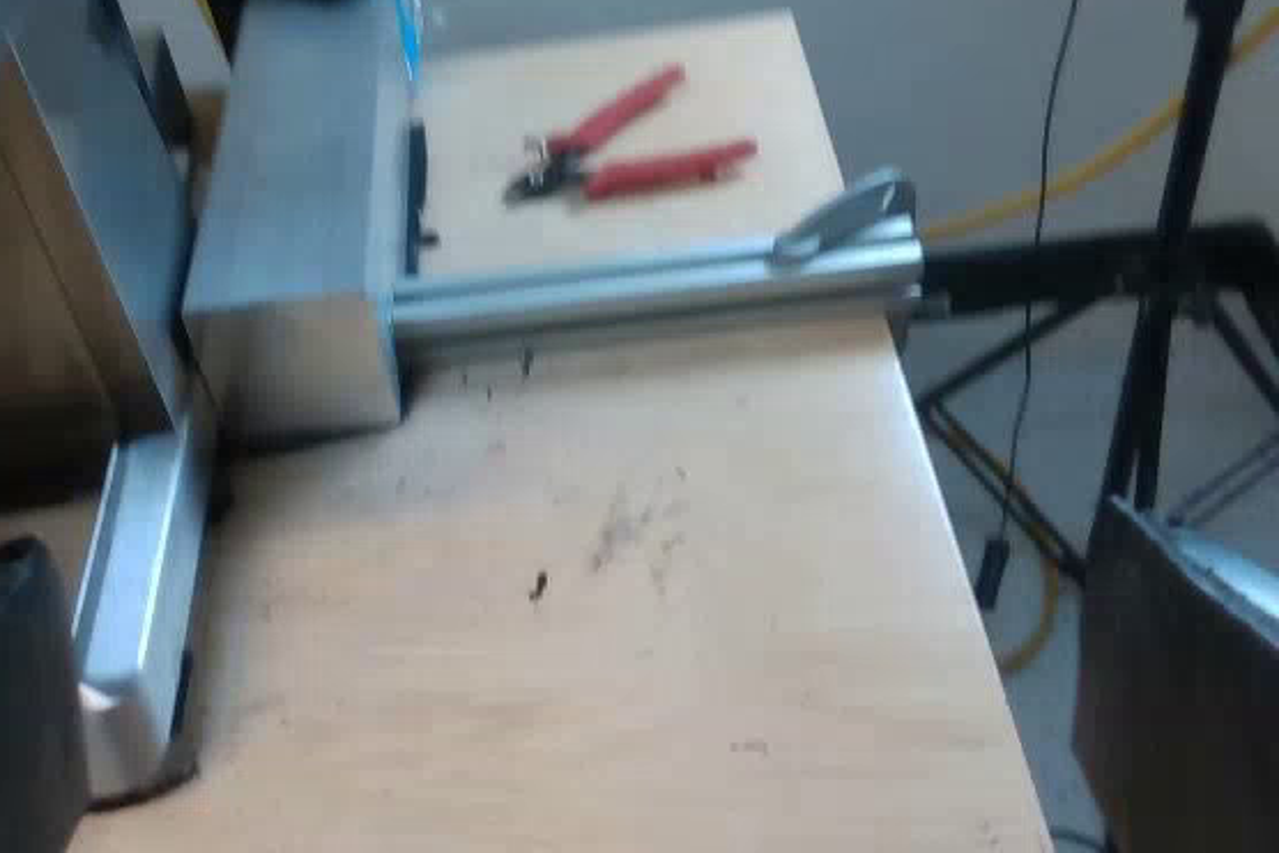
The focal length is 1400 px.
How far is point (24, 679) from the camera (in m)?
0.10
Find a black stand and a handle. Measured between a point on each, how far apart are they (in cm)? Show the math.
Black stand: at (1174, 267), depth: about 112.4 cm
Handle: at (631, 175), depth: about 73.2 cm
Difference in the image plane: about 45.0 cm
Depth difference = 112.4 - 73.2 = 39.2 cm
Distance = sqrt(difference in the image plane^2 + depth difference^2) = sqrt(45.0^2 + 39.2^2) = 59.7 cm
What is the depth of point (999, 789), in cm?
46.7
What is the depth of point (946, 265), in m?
1.59
